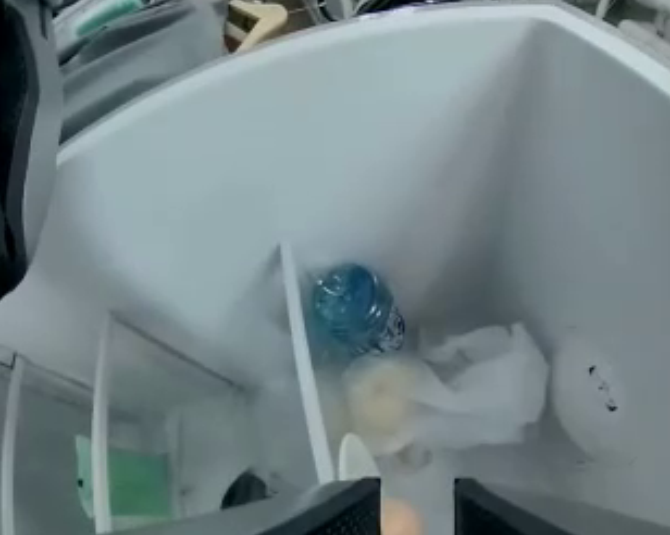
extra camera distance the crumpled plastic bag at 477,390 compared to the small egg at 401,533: 9.1 cm
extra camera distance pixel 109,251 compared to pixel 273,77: 6.8 cm
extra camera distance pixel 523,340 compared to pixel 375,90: 4.2 cm
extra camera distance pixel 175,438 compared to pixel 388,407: 21.1 cm
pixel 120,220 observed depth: 24.7 cm
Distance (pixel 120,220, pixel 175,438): 42.8 cm
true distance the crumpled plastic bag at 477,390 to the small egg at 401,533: 14.0 cm
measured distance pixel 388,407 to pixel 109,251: 28.6 cm
